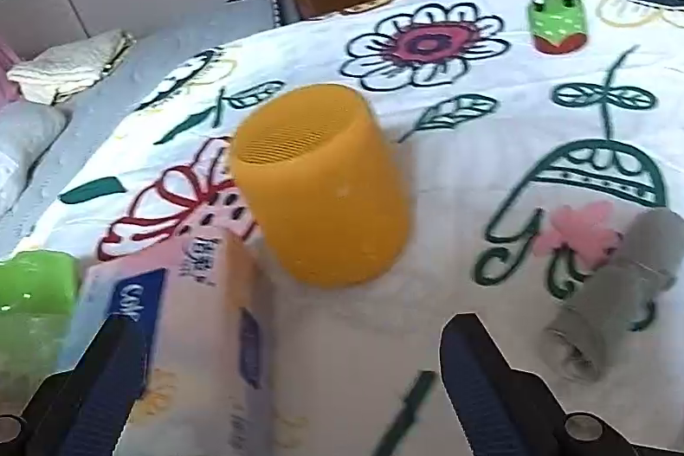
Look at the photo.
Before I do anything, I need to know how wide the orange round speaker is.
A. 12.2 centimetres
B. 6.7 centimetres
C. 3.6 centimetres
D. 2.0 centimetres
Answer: B.
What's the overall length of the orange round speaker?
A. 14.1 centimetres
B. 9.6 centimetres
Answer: B.
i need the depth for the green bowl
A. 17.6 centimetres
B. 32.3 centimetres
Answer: B.
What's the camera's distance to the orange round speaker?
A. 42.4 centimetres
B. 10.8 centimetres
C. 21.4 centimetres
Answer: C.
